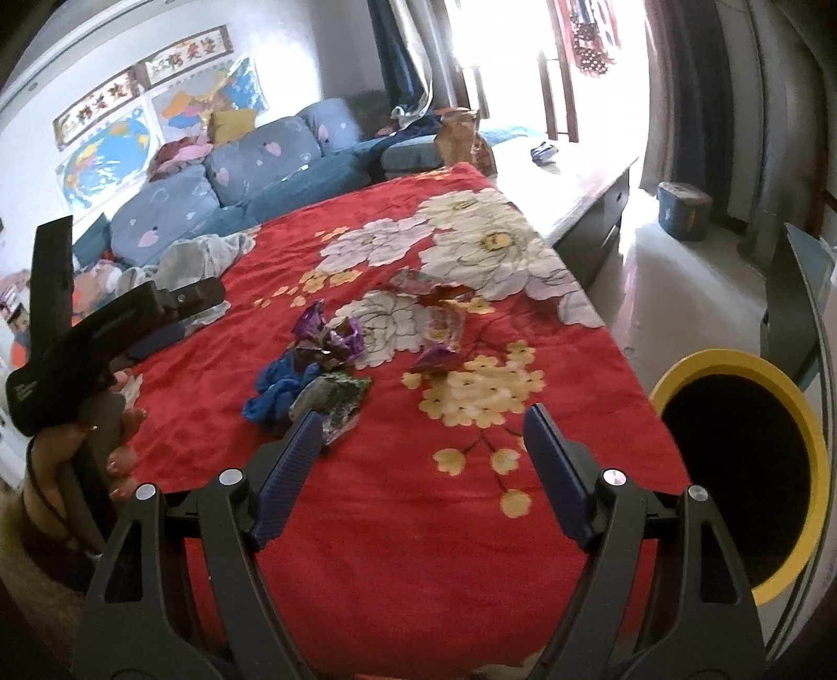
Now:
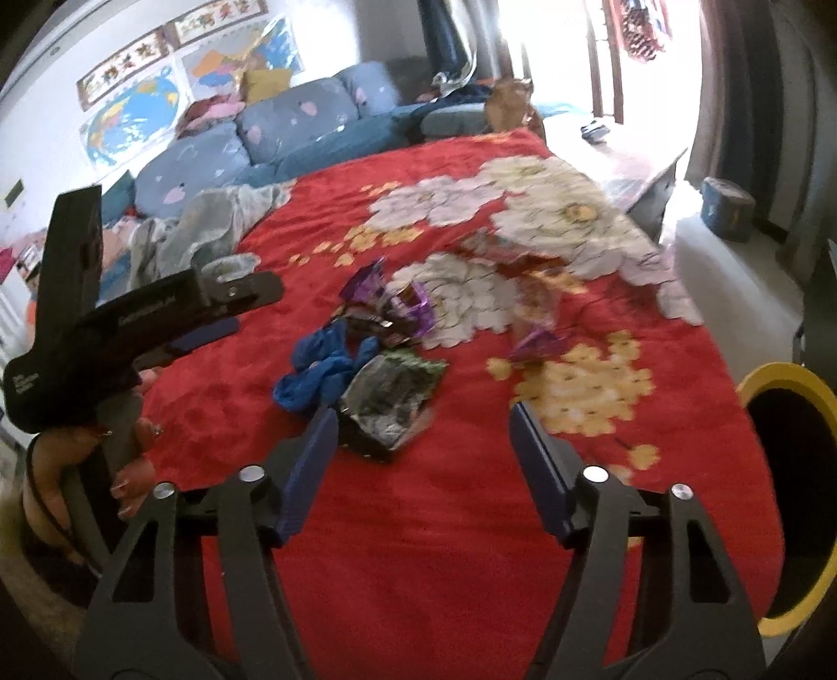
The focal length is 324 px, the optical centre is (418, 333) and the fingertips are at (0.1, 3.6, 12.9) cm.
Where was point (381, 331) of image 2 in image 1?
[321, 358]
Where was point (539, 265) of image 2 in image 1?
[451, 293]
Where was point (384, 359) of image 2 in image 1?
[323, 379]
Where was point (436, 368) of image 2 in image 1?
[362, 383]
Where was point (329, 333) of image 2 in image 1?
[282, 362]
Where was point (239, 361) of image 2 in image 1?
[215, 389]
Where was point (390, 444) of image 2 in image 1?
[325, 441]
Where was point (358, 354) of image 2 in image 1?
[304, 376]
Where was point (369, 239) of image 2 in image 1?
[318, 282]
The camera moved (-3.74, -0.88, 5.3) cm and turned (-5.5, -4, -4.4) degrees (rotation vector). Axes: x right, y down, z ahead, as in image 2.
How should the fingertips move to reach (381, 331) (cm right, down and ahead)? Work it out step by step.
Match in image 1: (321, 358)
Lens distortion: too large to triangulate
Depth ≈ 21.6 cm
Right of the camera = (x − centre x) × depth / focal length = (381 − 418) × 21.6 / 324 = -2.5 cm
Down from the camera = (y − centre y) × depth / focal length = (331 − 333) × 21.6 / 324 = -0.1 cm
From the fingertips = (right, down, depth) − fingertips = (-2.5, -0.1, 21.6) − (0.1, 3.6, 12.9) = (-2.6, -3.7, 8.7) cm
Between the fingers? no
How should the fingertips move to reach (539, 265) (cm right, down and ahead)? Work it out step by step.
Match in image 1: (451, 293)
Lens distortion: too large to triangulate
Depth ≈ 22.1 cm
Right of the camera ≈ 8.8 cm
Down from the camera ≈ -4.9 cm
From the fingertips = (right, down, depth) − fingertips = (8.8, -4.9, 22.1) − (0.1, 3.6, 12.9) = (8.7, -8.5, 9.2) cm
Between the fingers? no
